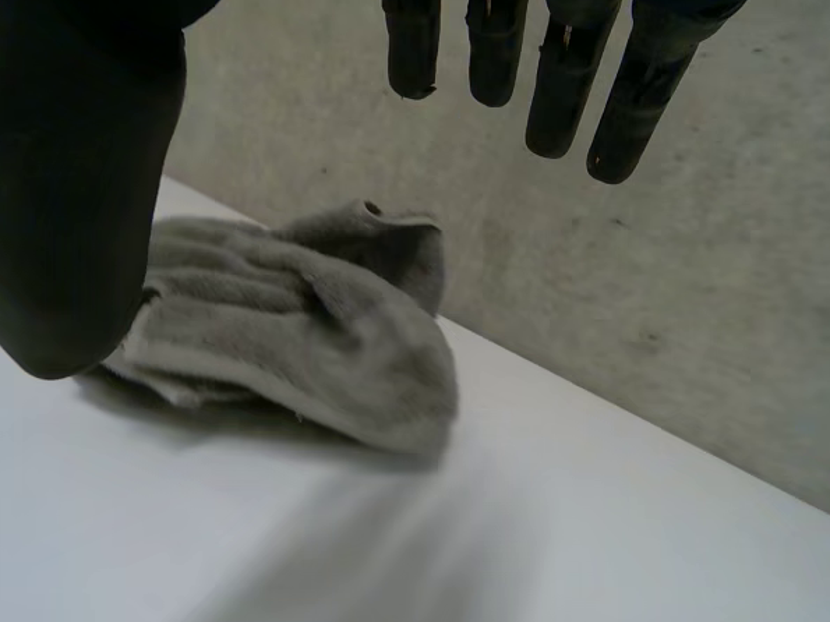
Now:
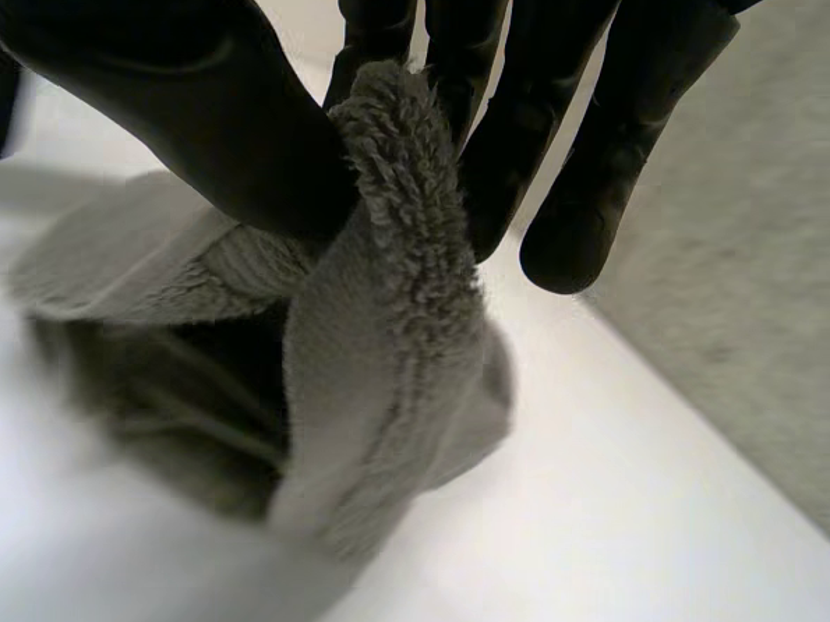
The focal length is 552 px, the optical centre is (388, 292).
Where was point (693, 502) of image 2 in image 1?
[705, 560]
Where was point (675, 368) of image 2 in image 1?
[608, 377]
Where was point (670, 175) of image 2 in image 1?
[520, 153]
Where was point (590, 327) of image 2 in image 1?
[492, 359]
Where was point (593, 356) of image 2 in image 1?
[506, 395]
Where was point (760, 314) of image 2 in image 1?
[678, 280]
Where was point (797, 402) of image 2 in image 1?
[759, 371]
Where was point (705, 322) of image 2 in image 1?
[620, 311]
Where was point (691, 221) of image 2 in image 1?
[562, 197]
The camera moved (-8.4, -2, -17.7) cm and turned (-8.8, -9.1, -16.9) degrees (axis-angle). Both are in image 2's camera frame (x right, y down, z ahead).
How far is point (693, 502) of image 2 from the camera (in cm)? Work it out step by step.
Same point in image 1: (705, 560)
Lens distortion: small
Corrected for the turn = (705, 560) rotated by (8.8, 9.1, 16.9) degrees = (717, 575)
Parallax in y = 575 - 502 = 73 px
Pixels from centre = 575 - 292 = 283 px
Depth = (focal length * move down - pixels from centre * move ahead) / parallax = (552 * (-2) - 283 * (-17.7)) / 73 = (-1104 - (-5009.1)) / 73 = 3905.1 / 73 = 53.5 cm
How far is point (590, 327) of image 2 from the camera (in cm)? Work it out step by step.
Same point in image 1: (492, 359)
Lens distortion: small
Corrected for the turn = (492, 359) rotated by (8.8, 9.1, 16.9) degrees = (571, 317)
Parallax in x = 571 - 590 = -19 px
Pixels from centre = 571 - 388 = 183 px
Depth = (focal length * move right - pixels from centre * move ahead) / parallax = (552 * (-8.4) - 183 * (-17.7)) / (-19) = (-4636.8 - (-3239.1)) / (-19) = -1397.7 / (-19) = 73.6 cm
